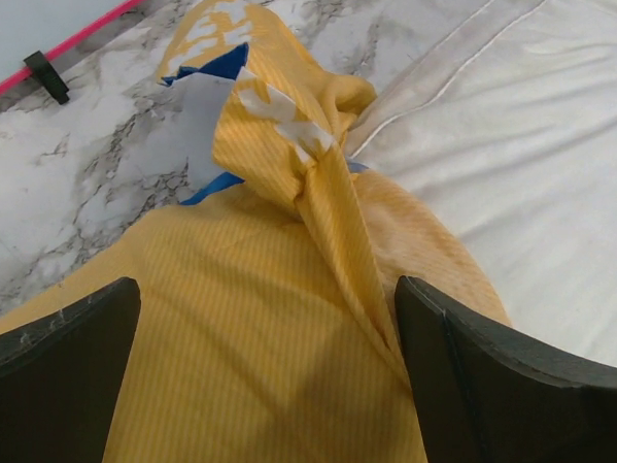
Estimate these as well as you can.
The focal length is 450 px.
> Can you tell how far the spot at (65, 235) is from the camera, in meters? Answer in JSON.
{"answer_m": 0.326}
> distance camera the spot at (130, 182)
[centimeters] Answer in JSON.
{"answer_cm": 34.3}
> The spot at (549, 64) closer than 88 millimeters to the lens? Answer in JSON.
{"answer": false}
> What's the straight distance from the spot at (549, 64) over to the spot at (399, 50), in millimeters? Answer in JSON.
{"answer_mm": 234}
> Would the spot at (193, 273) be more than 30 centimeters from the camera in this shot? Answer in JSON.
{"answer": false}
